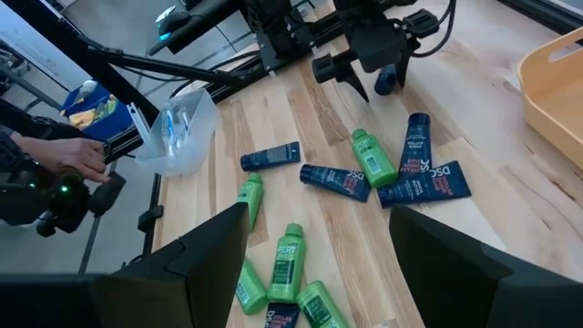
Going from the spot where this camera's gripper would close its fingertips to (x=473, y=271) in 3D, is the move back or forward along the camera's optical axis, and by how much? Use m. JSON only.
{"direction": "back", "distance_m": 0.045}

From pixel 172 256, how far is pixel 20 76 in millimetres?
5116

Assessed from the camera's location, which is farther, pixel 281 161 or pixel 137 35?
pixel 137 35

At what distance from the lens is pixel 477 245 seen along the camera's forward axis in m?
0.073

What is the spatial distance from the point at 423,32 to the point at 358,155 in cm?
18.7

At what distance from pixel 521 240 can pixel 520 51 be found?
0.953 feet

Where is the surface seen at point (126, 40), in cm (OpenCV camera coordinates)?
(-191.0, -143.6, 338.4)

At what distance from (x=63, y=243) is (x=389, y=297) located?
266.4cm

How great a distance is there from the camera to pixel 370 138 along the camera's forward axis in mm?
426

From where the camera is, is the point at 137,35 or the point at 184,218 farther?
the point at 137,35

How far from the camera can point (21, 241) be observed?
2501 millimetres

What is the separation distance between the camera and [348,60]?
1.432 feet

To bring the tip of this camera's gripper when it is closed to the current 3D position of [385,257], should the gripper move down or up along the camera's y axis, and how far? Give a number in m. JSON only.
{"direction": "down", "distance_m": 0.090}

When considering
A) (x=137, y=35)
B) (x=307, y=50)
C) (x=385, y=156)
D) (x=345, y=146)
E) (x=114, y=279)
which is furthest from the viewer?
(x=137, y=35)

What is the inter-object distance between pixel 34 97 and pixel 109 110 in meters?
1.710

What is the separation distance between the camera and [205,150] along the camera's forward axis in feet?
2.058

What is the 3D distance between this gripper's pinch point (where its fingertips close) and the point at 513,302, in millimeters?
63

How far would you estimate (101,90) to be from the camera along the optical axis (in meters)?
3.207

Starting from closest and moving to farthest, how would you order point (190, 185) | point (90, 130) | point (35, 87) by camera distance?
point (190, 185) → point (90, 130) → point (35, 87)

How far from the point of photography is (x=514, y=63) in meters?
0.422

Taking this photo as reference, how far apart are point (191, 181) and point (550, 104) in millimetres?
577

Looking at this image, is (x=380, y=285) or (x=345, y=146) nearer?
(x=380, y=285)

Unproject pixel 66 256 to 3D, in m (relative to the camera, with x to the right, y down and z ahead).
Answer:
(-1.613, 0.650, 2.095)

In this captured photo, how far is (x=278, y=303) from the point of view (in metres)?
0.363

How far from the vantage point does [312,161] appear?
0.483 metres

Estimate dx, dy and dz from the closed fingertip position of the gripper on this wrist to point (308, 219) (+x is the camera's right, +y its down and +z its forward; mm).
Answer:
(13, 59, 317)

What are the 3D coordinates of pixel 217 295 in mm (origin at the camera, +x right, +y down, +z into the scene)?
(-19, 34, 76)
